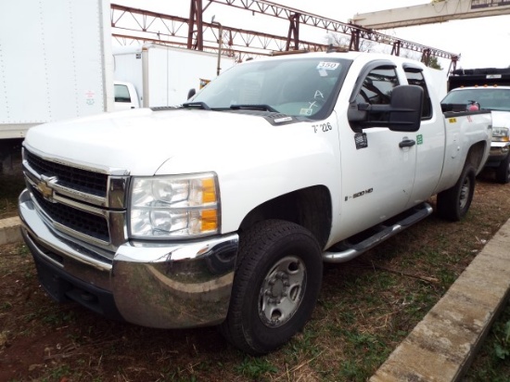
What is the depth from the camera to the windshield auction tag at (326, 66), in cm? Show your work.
Edges: (317, 65), (338, 66)
Physical size across the line of sight: about 16.4 cm
Apparent size = sqrt((338 - 317)^2 + (66 - 65)^2) = 21 px
Focal length: about 410 px
Depth = focal length * physical size / apparent size = 410 * 16.4 / 21 = 320.2 cm
